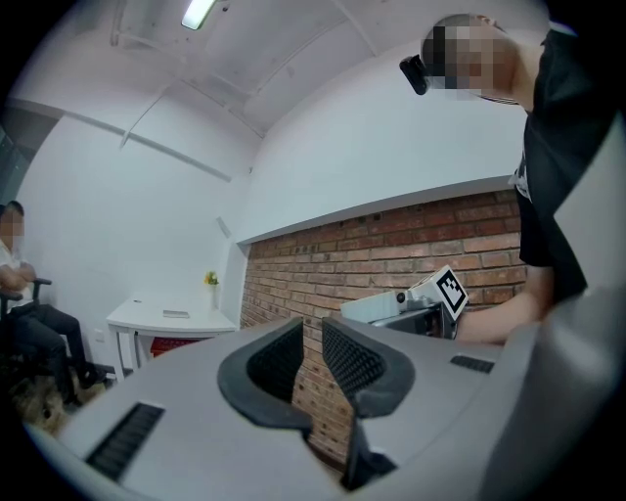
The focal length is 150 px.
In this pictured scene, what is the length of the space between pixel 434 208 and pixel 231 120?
2240mm

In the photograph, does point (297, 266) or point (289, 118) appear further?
point (289, 118)

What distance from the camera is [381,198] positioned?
49.8 centimetres

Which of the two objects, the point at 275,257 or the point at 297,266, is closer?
the point at 297,266

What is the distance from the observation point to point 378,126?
572 millimetres

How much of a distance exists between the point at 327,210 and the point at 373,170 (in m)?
0.263

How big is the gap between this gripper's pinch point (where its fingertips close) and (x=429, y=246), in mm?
564

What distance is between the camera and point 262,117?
1.478 metres

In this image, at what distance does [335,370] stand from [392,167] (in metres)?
0.644

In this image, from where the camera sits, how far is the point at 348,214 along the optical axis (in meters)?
0.643

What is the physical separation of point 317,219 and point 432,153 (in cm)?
56.8

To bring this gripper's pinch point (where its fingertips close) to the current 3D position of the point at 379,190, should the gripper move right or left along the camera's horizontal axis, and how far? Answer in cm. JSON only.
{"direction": "right", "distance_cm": 24.6}

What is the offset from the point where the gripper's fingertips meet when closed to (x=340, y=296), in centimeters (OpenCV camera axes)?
(12.5, 16.4, 54.8)

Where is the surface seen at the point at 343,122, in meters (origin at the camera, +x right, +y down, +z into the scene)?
(0.195, -0.782, 0.737)

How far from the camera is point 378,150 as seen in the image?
54.8cm

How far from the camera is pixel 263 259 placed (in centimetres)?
117.4

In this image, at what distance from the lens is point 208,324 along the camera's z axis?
0.798 meters

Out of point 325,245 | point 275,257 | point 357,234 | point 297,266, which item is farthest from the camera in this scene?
point 275,257

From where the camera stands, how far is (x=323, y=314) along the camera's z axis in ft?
2.276

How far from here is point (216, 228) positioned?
1.317 m

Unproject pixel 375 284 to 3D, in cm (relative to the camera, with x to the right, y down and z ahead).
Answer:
(25.9, 14.5, 57.2)

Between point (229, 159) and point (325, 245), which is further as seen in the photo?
point (229, 159)

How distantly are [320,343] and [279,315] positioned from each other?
351 mm

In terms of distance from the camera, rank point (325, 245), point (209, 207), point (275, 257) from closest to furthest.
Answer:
point (325, 245), point (275, 257), point (209, 207)

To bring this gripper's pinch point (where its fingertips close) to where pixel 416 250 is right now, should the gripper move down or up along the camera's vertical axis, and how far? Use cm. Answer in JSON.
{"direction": "up", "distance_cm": 4.6}

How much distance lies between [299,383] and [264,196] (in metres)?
1.325

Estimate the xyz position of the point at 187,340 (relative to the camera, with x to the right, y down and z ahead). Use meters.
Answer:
(-0.917, 0.669, 0.787)
